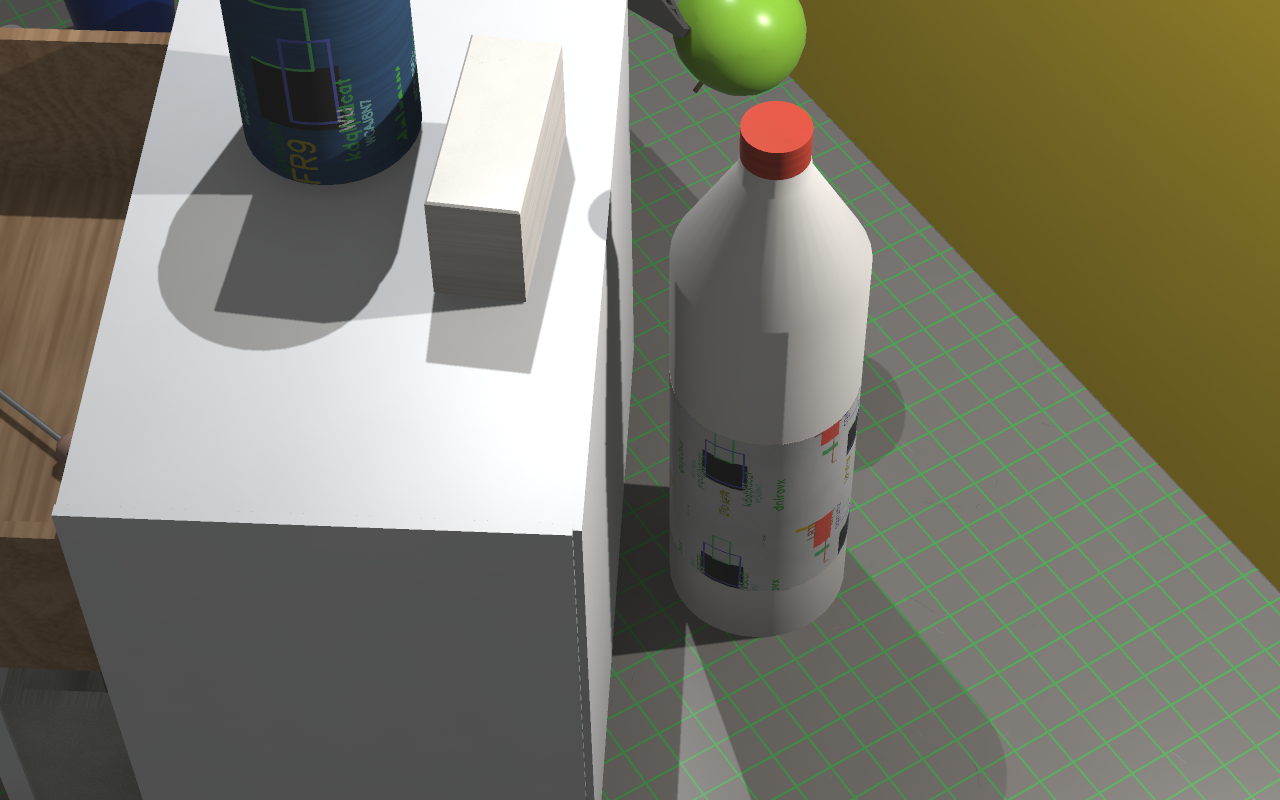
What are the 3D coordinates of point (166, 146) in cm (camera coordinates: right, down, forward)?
(-20.6, -11.1, 111.1)

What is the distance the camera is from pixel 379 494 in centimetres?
99.2

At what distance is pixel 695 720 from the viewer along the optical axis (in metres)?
1.228

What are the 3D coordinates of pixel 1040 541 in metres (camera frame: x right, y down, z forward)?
(0.203, 0.072, 1.292)

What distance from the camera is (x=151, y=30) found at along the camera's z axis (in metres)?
1.447

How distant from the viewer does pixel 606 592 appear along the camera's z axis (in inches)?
46.46

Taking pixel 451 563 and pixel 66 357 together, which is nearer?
pixel 451 563

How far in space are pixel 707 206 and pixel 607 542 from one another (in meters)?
0.180

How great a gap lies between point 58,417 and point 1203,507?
0.725 m

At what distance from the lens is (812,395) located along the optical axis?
3.661 ft

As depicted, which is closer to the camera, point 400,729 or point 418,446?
point 418,446

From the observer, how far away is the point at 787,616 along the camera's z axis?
1247 mm

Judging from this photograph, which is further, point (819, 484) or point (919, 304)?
point (919, 304)

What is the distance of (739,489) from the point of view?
3.824 feet

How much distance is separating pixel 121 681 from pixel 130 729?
1.54 inches

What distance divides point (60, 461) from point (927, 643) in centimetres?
42.6

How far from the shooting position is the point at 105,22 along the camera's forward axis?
1.430 meters
